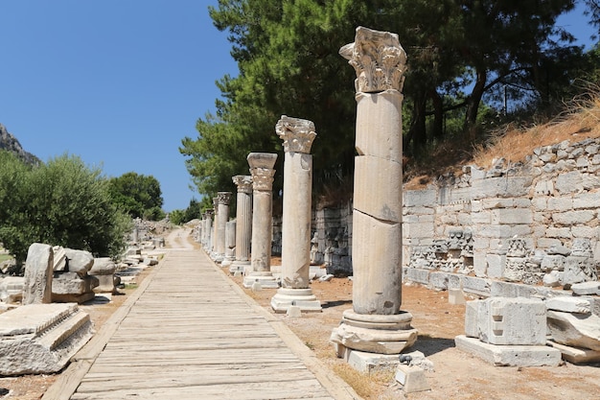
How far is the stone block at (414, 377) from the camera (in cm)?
487.1
